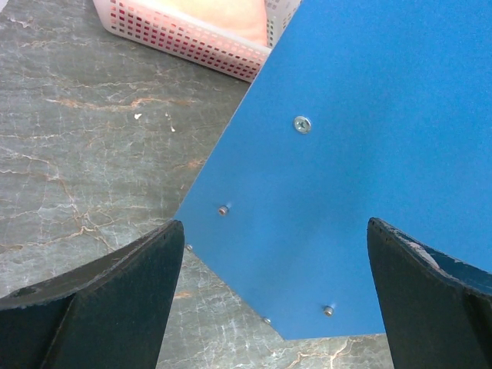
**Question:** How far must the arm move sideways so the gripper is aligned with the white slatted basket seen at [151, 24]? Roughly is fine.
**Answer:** Left 16 cm

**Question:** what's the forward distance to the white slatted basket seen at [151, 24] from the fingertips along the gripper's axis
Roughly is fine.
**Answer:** Approx. 37 cm

